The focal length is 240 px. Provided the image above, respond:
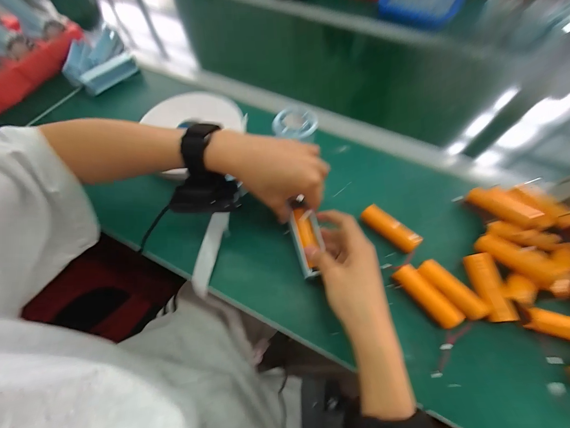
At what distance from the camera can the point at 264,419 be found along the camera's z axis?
35.6 centimetres

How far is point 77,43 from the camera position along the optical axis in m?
0.451

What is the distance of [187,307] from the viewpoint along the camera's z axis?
1.399 ft

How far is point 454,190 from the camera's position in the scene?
0.336 m

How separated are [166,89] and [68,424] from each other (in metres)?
0.511

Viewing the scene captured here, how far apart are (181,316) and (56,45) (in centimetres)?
54.9

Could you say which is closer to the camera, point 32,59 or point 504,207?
point 504,207

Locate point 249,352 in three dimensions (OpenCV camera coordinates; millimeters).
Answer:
(-60, 238, 414)

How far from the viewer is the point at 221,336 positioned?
0.389m

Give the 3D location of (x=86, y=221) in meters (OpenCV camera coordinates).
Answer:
(-0.222, 0.009, 0.269)

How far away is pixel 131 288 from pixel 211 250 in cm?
70.6

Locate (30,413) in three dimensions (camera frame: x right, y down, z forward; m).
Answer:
(-0.152, 0.119, 0.144)

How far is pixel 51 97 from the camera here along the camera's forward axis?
0.434 metres

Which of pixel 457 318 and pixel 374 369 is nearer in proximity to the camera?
pixel 374 369

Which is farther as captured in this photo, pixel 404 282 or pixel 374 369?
pixel 404 282

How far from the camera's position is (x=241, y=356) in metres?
0.394

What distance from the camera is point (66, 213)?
0.246 meters

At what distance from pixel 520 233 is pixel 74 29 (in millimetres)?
805

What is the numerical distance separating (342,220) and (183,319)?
1.069 feet

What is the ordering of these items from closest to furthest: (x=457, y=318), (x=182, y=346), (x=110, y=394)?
(x=110, y=394), (x=457, y=318), (x=182, y=346)

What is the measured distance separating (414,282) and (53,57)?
0.702 m

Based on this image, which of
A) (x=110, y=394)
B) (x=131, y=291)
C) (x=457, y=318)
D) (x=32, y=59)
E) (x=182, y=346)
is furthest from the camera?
(x=131, y=291)

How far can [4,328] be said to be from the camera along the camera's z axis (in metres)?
0.182
